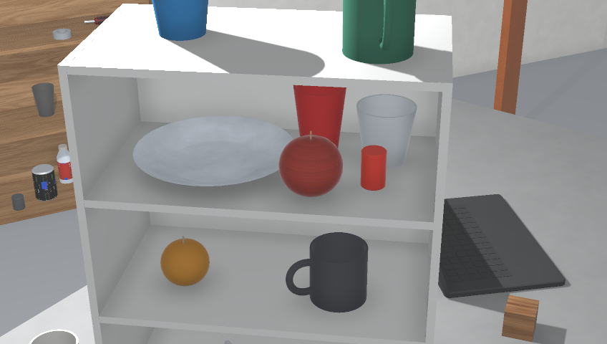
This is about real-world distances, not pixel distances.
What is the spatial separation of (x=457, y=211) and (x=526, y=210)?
0.15 meters

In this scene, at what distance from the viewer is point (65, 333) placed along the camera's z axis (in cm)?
132.0

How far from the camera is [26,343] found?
147.2 cm

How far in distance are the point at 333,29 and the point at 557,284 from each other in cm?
70.2

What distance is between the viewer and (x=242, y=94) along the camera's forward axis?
1311 mm

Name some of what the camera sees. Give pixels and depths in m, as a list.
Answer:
- cylinder (373, 168): 1.142 m
- cube (520, 318): 1.456 m

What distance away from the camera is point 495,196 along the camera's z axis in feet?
6.14

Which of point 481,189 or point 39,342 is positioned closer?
point 39,342

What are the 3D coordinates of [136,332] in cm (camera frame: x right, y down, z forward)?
(-25.4, 24.4, 139.2)

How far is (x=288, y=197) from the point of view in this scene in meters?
1.14

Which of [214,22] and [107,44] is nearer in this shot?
[107,44]

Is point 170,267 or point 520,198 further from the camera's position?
point 520,198

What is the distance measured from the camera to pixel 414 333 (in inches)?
46.63

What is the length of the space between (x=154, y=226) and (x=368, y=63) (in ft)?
1.72

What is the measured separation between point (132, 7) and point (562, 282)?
87.5 centimetres

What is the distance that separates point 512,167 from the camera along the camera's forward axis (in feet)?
6.62

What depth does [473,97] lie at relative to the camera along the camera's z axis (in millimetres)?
4007

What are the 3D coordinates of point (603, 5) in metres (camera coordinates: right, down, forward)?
(1.451, -0.804, 4.435)
